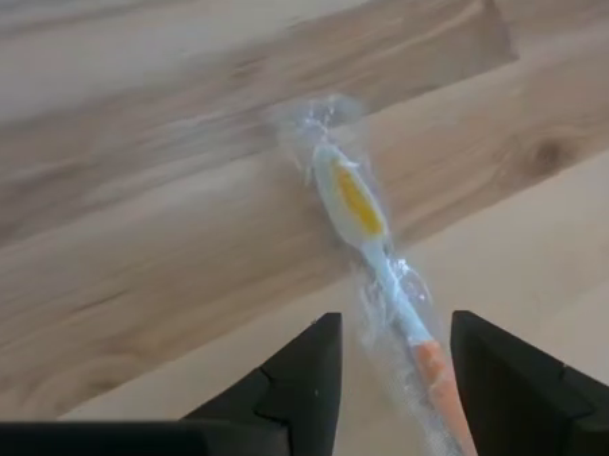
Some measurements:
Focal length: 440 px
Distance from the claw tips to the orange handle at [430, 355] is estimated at 3.4 cm.
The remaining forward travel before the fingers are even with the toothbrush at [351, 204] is 3.4 cm.
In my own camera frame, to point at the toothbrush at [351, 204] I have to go up.
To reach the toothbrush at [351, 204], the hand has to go left.
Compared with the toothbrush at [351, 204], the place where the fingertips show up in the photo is lower.
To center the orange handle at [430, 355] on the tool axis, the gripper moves 1.1 cm right and 2.4 cm down.
